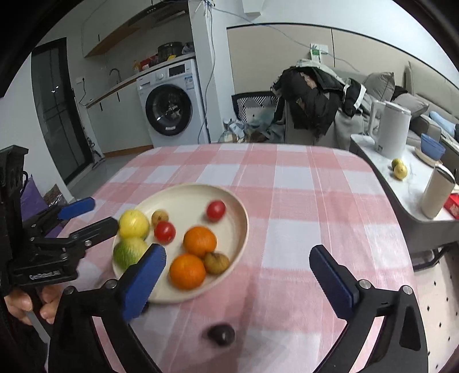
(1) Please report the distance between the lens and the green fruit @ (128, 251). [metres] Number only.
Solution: 0.174
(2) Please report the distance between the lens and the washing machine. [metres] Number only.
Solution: 1.256
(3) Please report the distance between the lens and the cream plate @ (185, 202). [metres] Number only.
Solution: 0.293
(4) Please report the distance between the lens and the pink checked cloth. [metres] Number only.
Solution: 0.281
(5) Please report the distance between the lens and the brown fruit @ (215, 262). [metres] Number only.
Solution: 0.177
